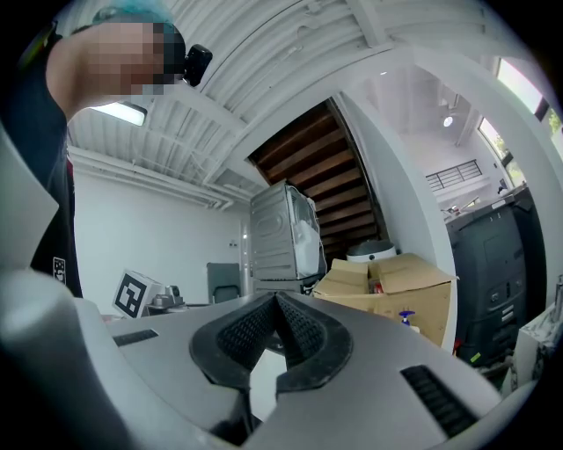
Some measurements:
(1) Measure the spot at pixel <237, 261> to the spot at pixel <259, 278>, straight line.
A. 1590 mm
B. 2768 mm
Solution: A
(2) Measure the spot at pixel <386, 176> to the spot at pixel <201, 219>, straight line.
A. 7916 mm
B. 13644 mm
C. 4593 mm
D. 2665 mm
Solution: D
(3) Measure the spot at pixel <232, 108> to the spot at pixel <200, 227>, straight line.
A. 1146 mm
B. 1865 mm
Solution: B
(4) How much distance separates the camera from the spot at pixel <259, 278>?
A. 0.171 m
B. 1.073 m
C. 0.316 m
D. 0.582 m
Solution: B
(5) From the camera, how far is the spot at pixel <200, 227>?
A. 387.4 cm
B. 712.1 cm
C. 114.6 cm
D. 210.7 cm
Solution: D
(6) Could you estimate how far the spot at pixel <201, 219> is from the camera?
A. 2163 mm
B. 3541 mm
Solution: A
